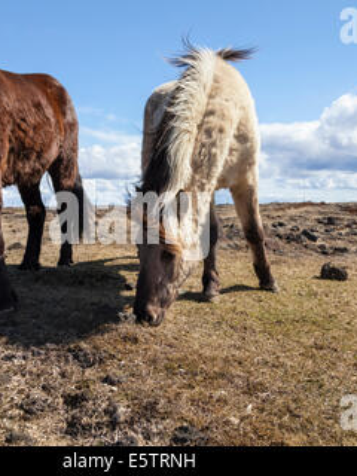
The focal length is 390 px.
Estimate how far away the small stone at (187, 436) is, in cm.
222.7
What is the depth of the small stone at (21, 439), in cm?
223.0
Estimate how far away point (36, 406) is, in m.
2.557
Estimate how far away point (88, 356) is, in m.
3.162
